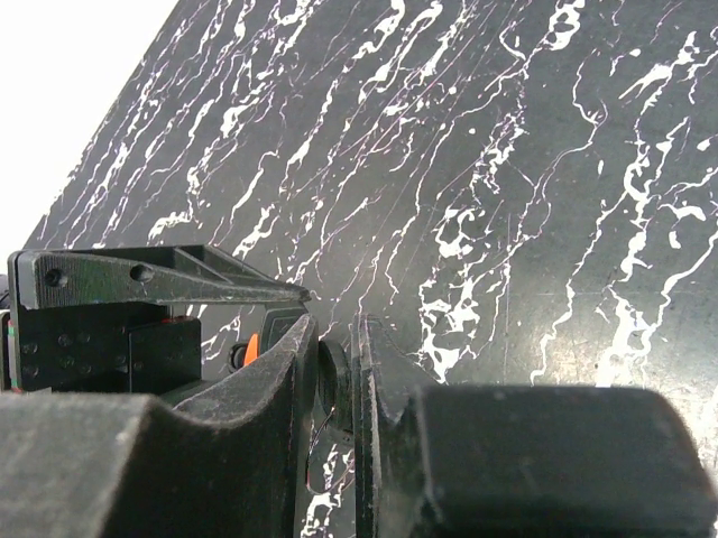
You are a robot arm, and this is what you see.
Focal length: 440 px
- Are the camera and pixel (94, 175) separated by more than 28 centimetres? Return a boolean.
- True
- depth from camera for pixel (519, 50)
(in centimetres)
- 36.4 centimetres.
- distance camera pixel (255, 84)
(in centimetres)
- 50.4 centimetres.
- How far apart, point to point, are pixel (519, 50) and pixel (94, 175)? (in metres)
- 0.551 metres.
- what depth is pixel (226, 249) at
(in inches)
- 17.4 inches.
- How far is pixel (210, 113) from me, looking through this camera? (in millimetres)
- 524 millimetres.
